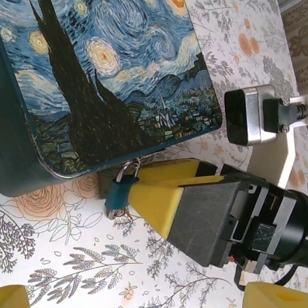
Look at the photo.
Compute the distance along the gripper's forward axis from the finger tips to the padlock at pixel (119, 193). I need it in millimetres. Roughly is fine.
133 mm
Is the gripper more to the left than the padlock at pixel (119, 193) is? Write 1 for yes and 0 for no.
0
